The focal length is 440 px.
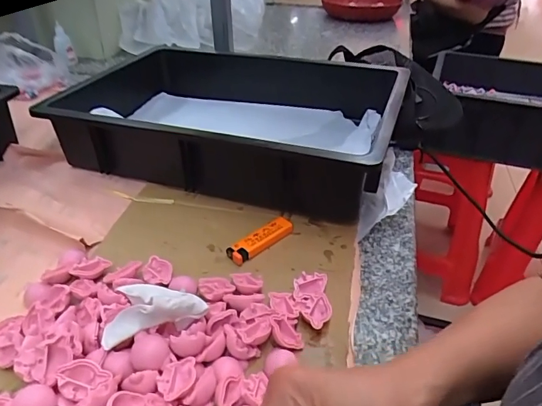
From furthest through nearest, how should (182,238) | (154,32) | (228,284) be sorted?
(154,32), (182,238), (228,284)

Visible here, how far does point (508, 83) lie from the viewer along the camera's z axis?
1.365 metres

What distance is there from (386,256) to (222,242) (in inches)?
7.27

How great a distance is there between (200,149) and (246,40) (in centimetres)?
64.1

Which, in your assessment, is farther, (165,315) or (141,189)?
(141,189)

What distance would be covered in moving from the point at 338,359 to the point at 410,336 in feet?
0.247

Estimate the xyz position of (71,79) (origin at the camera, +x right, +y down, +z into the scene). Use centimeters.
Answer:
(-40.5, -25.1, 88.4)

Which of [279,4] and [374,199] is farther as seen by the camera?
[279,4]

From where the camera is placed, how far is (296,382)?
0.795 feet

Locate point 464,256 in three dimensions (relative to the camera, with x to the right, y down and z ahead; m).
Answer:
(0.630, 0.175, 1.419)

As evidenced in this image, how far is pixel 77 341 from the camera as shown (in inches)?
13.25

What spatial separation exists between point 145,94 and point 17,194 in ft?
1.028

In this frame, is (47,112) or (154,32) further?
(154,32)

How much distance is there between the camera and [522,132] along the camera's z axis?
3.536ft

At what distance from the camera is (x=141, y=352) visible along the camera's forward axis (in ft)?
1.105

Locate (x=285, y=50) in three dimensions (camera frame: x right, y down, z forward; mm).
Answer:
(38, -399, 1135)

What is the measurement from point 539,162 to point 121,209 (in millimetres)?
1042

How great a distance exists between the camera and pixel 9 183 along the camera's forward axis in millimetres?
557

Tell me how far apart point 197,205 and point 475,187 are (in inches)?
42.54

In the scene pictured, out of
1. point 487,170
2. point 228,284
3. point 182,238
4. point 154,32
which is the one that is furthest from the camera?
point 487,170

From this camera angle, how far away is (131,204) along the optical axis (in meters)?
0.534

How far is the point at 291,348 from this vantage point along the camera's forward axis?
1.222 ft

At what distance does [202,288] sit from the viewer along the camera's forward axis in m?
0.418
